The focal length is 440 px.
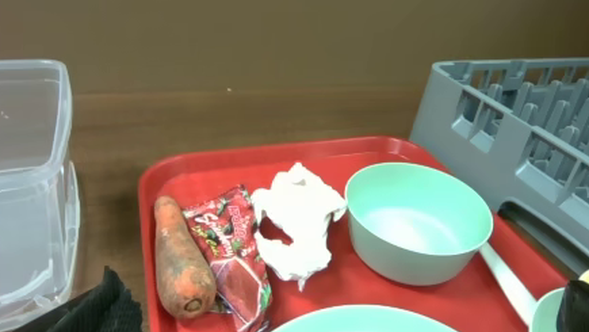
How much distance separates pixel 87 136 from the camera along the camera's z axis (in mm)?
487

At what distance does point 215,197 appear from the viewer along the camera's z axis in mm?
410

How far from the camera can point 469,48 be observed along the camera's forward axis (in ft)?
2.305

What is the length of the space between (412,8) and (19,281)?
1.879 ft

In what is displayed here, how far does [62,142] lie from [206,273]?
0.116 metres

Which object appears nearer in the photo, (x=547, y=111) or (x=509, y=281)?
(x=509, y=281)

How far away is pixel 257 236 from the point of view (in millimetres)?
321

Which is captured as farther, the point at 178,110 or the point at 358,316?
the point at 178,110

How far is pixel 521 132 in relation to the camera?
1.241ft

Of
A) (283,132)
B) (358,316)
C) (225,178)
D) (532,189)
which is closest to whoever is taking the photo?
(358,316)

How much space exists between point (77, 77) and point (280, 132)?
25.4cm

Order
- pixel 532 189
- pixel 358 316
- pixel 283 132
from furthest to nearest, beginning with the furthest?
pixel 283 132
pixel 532 189
pixel 358 316

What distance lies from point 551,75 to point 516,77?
0.078 meters

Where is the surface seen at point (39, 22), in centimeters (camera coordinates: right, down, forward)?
(-27.9, -15.9, 51.5)

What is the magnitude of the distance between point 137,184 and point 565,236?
1.243 ft

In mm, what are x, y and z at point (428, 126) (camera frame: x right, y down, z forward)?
(159, -46, 504)

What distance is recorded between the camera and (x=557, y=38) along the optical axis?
0.747 meters

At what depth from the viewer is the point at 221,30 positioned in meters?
0.574

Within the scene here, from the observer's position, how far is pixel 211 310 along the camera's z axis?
0.985ft

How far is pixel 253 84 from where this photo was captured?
629 millimetres

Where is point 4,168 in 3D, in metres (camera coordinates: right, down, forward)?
(-0.250, 0.002, 0.414)

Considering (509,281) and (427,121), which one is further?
(427,121)

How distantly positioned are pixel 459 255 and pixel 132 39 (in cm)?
45.4
